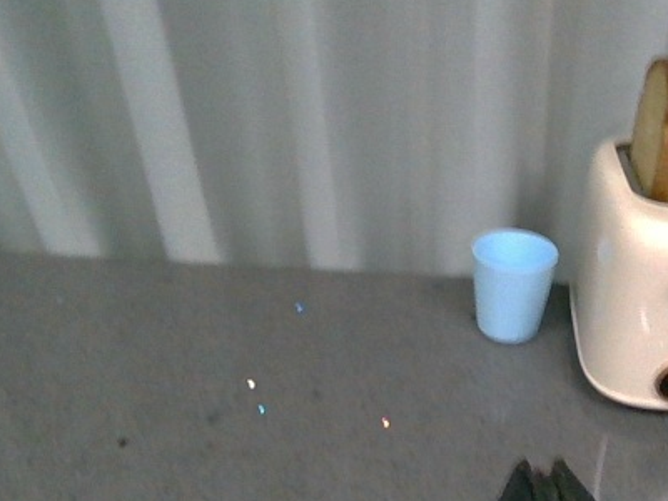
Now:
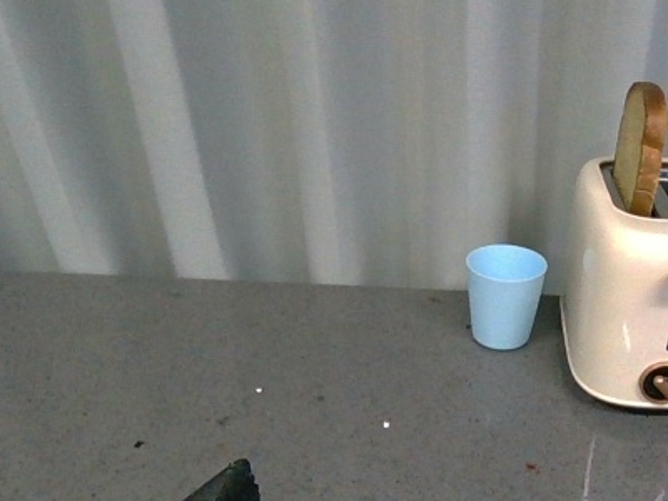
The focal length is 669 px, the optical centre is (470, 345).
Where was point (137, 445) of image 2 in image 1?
[122, 443]
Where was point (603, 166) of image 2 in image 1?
[620, 148]
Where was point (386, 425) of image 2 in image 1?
[386, 423]
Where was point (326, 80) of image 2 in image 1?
[324, 54]
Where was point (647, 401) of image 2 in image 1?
[662, 401]
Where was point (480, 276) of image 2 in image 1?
[486, 265]
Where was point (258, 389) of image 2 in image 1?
[251, 384]
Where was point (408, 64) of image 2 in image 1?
[412, 37]
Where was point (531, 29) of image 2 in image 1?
[544, 0]
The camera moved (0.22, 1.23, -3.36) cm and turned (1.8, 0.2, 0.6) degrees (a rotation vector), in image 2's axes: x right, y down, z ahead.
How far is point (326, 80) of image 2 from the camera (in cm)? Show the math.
In image 1: (324, 54)
Lens distortion: small
Corrected for the turn = (324, 54) rotated by (-1.8, -0.2, -0.6) degrees = (321, 80)
Shift in x = 321 − 326 = -5 px, too small to triangulate
Depth ≈ 63.7 cm
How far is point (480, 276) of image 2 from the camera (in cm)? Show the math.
In image 1: (486, 265)
Lens distortion: small
Corrected for the turn = (486, 265) rotated by (-1.8, -0.2, -0.6) degrees = (483, 286)
Shift in y = 286 − 276 = 10 px
Pixels from centre = 286 − 345 = -59 px
Depth = (focal length × move down − pixels from centre × move ahead) / shift = (669 × 1.23 − (-59) × (-3.36)) / 10 = (822.87 − 198.24) / 10 = 624.63 / 10 = 62.5 cm
